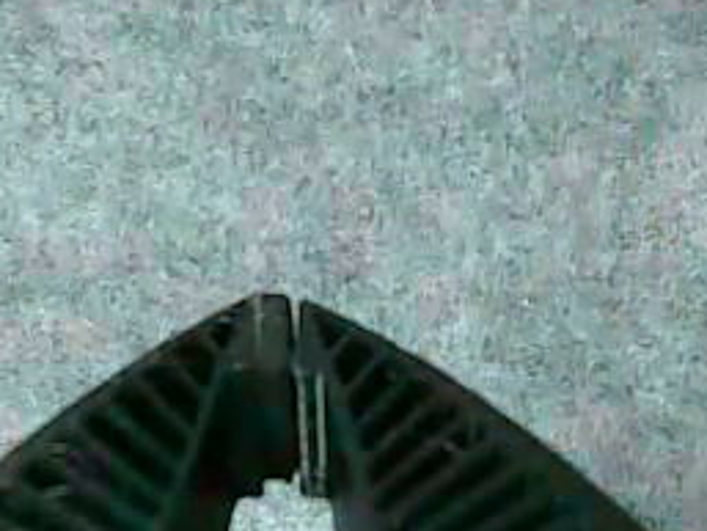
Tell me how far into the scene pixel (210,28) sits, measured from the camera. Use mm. 211 mm
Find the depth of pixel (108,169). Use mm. 219 mm
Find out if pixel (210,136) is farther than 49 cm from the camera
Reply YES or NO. NO
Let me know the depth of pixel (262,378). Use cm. 12.4 cm
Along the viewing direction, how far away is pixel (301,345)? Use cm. 13.1 cm
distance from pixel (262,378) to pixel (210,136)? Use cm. 10.0 cm
